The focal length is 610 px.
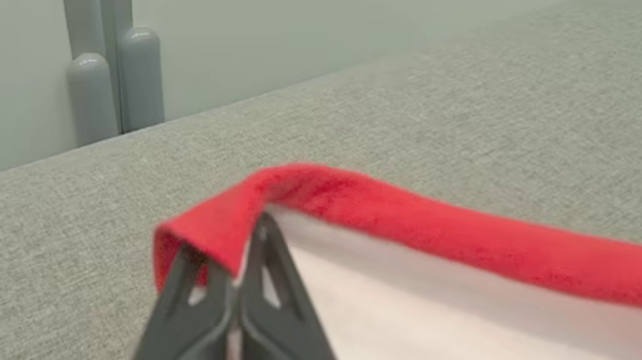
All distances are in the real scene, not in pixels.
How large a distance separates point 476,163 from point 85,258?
168mm

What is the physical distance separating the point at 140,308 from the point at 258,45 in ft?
1.506

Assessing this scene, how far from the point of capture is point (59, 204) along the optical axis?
8.87 inches

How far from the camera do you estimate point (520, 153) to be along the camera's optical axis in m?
0.287

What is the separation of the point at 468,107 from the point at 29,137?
37.0 cm

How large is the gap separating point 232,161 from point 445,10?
55.9 cm

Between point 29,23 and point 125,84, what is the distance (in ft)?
0.356

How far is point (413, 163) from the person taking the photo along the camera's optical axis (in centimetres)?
27.1

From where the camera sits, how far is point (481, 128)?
11.84 inches

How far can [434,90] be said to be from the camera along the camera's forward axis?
1.070 ft

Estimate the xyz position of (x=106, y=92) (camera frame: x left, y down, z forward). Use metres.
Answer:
(0.184, -0.076, 0.503)

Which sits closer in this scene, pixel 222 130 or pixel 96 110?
pixel 222 130

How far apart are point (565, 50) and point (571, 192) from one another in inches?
5.37

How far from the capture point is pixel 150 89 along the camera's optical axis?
54.4 centimetres

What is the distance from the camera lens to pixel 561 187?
272mm

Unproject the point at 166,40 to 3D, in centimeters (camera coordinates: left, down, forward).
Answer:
(14.1, -12.8, 54.3)

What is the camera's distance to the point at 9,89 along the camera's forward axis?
0.457 meters

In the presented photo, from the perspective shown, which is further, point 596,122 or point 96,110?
point 96,110

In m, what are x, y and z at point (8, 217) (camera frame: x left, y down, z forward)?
(0.120, 0.014, 0.216)

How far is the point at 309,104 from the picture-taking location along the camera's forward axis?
302mm
